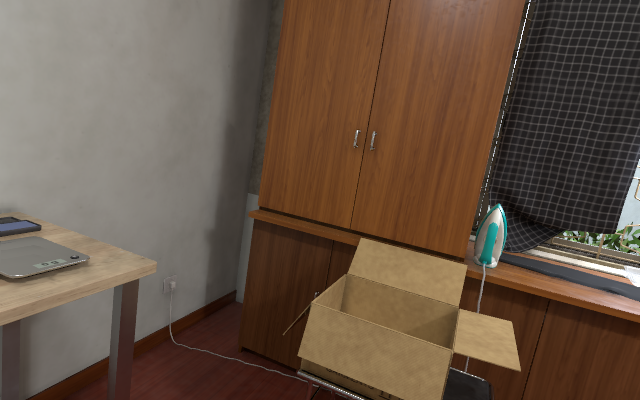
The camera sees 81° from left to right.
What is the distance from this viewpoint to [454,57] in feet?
4.723

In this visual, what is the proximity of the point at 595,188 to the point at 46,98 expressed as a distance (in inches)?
88.28

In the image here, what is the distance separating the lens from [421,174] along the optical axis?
60.24 inches

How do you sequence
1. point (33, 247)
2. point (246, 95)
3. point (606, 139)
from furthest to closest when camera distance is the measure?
point (246, 95) → point (606, 139) → point (33, 247)

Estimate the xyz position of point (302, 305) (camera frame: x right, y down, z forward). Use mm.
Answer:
(-83, 503, 1790)

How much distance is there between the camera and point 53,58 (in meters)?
1.219

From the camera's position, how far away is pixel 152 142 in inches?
65.04

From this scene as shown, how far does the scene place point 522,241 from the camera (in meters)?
1.879

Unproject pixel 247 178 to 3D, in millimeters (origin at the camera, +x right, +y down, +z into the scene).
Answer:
(-462, -137, 2394)

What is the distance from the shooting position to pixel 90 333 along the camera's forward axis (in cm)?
156.9

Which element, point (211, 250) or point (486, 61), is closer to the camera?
point (486, 61)

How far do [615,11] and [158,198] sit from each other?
2.208m

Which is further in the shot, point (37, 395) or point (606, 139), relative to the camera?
point (606, 139)

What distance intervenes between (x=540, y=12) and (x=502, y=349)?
5.078ft

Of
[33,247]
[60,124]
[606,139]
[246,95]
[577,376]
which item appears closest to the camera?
[33,247]

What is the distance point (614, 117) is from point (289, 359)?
6.158ft

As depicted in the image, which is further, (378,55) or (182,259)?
(182,259)

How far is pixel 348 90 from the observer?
1.617 metres

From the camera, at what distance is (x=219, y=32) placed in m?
1.886

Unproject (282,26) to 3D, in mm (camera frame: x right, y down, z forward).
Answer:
(-171, -790, 1710)

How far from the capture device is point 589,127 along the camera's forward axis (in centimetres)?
172.3

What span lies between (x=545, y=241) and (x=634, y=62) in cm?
86.8

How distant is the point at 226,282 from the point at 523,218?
1.778m
